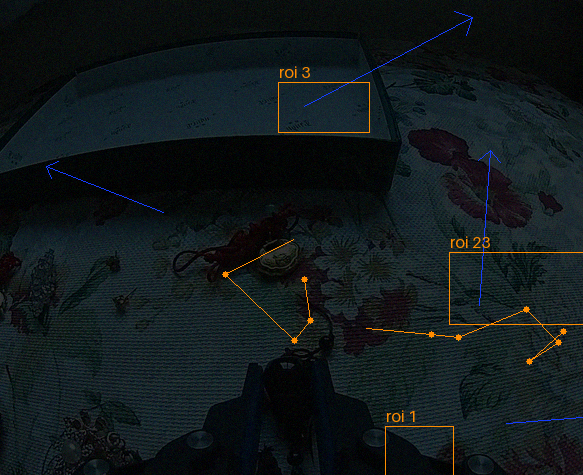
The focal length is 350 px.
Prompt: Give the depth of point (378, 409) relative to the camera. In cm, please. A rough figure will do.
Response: 11 centimetres

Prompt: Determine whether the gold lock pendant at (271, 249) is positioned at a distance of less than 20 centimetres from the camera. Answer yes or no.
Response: Yes

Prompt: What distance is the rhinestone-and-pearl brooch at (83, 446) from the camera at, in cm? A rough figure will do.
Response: 9 centimetres

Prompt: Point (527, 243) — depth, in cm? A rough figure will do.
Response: 16 centimetres

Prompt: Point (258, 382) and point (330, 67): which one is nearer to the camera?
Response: Point (258, 382)

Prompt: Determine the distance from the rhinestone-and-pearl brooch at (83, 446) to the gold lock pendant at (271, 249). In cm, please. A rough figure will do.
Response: 12 centimetres

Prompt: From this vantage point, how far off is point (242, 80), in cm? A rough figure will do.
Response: 30 centimetres

